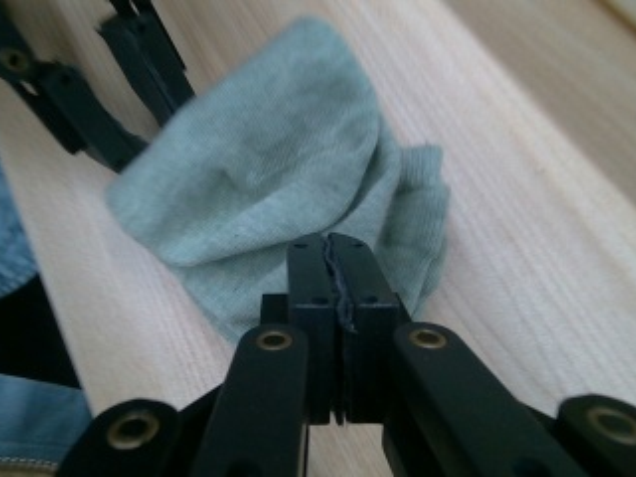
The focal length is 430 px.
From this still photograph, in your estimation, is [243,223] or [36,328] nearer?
[243,223]

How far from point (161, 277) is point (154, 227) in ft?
0.085

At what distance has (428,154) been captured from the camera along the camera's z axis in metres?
0.138

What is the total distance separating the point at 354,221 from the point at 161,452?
0.073 metres

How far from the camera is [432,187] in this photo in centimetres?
13.3

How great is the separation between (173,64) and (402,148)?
0.076 metres

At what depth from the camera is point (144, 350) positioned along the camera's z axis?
0.429 feet

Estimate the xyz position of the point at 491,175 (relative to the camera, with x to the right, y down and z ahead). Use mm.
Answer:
(56, -20, 145)

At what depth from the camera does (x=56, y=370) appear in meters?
0.190

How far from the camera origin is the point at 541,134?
0.487ft

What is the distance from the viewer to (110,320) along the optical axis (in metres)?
0.134

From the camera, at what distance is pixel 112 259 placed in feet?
0.459

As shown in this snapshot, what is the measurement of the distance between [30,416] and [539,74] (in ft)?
0.787

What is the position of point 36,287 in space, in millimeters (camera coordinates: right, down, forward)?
(-150, 26, 220)

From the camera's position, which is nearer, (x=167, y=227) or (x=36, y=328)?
(x=167, y=227)

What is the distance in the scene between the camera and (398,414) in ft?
0.216

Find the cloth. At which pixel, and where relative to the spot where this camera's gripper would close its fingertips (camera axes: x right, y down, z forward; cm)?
(285,167), offset (-1.0, -2.7, 1.3)

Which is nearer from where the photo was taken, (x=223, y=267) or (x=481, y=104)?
(x=223, y=267)
